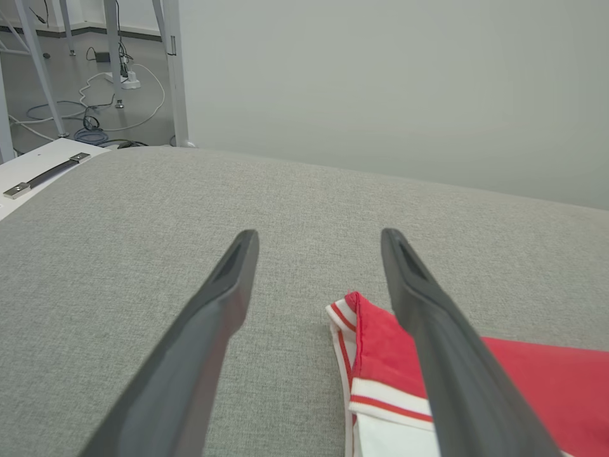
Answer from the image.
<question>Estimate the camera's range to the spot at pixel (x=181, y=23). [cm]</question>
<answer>Depth: 56 centimeters.</answer>
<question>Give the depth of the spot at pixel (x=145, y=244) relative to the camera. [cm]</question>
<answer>The spot at pixel (x=145, y=244) sits about 28 centimeters away.</answer>
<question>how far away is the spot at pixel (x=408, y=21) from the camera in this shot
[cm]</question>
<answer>I'd estimate 52 centimeters.</answer>
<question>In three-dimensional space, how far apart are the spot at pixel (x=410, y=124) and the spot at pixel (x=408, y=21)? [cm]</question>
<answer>I get 19 centimeters.</answer>
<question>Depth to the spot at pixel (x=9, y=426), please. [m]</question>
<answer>The camera is 0.16 meters from the spot at pixel (x=9, y=426).</answer>
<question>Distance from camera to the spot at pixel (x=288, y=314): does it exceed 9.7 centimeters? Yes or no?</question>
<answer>yes</answer>
